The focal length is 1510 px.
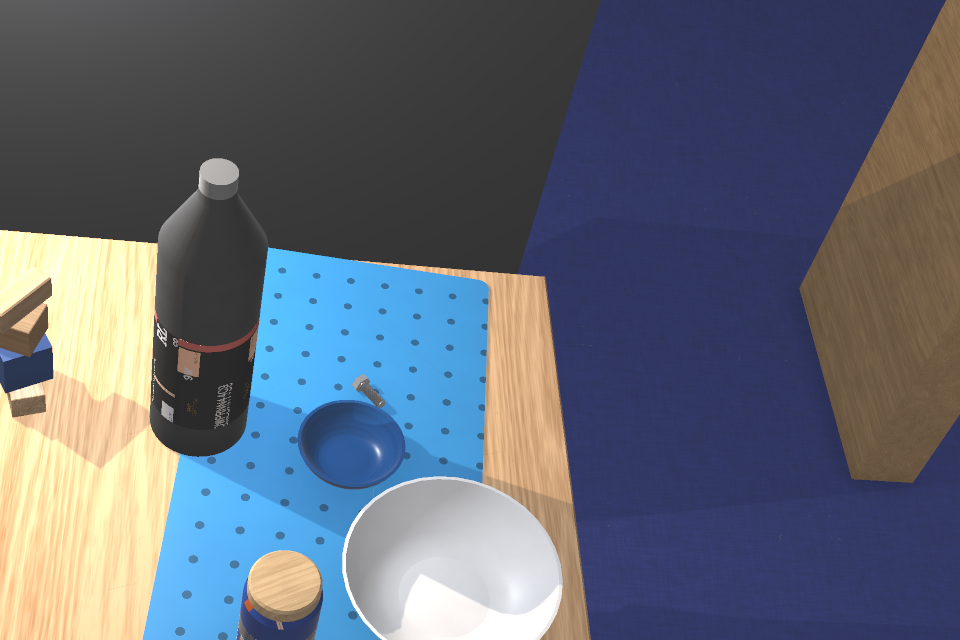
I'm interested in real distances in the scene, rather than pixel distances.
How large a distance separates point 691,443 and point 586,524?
25.5cm

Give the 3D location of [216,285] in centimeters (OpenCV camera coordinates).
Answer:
(-20.8, -2.7, 119.2)

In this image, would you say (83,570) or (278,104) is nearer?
(83,570)

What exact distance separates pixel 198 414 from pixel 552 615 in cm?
35.1

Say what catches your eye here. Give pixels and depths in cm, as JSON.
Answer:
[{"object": "bottle", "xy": [206, 316], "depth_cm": 121.9}, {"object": "bolt", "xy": [368, 390], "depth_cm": 143.2}]

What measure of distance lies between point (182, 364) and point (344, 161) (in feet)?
1.45

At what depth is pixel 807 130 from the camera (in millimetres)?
3019

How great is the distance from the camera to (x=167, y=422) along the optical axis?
1.33 metres

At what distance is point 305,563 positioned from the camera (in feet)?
3.85

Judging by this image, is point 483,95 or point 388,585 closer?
point 388,585

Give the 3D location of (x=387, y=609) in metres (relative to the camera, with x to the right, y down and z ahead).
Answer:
(-0.079, 0.246, 1.284)

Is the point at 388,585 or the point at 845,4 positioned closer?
the point at 388,585

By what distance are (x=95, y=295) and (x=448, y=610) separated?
18.57 inches

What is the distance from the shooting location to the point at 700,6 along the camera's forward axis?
10.617 ft

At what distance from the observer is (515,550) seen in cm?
133.0

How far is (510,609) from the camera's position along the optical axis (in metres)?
1.30

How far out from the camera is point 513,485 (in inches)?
55.44

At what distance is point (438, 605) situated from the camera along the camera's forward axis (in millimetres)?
1299
